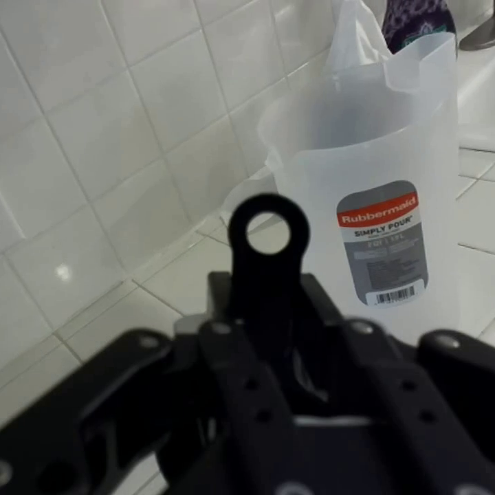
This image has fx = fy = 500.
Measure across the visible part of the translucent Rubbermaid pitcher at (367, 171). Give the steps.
True size ≈ 12.8 cm
Opposite edges: (272, 174), (459, 170)
Apparent size = √((459 - 272)² + (174 - 170)²) = 187 px
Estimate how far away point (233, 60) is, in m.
0.644
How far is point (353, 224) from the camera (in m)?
0.327
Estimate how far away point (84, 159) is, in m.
0.564
